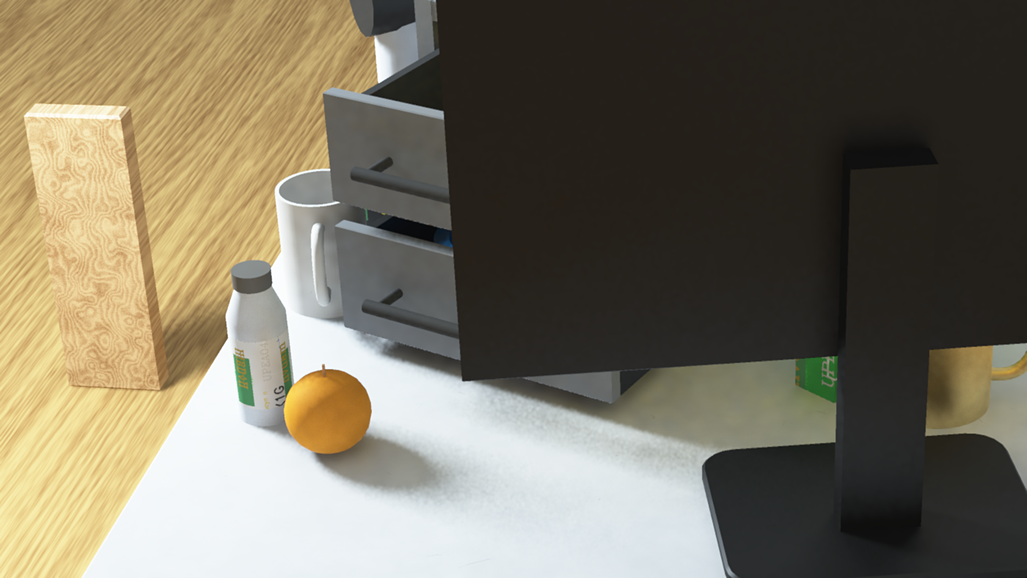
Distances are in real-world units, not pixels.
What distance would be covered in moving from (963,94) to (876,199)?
0.279ft

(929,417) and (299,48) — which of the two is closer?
(929,417)

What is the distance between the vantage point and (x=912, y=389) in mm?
1399

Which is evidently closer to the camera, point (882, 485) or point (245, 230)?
point (882, 485)

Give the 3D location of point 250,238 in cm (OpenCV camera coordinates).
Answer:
(-44.8, -8.7, 363.8)

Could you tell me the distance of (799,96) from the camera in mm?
1326

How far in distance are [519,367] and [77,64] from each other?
10.383 feet

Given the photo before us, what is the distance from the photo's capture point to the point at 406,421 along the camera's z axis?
1.62 m

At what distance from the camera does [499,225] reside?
4.452ft

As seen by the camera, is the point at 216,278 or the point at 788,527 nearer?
the point at 788,527

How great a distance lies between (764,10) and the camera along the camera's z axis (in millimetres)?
1299

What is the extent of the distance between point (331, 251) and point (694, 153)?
487 millimetres

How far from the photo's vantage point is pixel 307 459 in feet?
5.19

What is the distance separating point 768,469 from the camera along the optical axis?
4.990 ft

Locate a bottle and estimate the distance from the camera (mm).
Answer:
(259, 345), 1593 mm

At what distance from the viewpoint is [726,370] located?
5.469 ft

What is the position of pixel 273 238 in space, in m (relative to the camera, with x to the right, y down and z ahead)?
(-0.407, -0.087, 3.633)

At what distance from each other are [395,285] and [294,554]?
27.6 centimetres
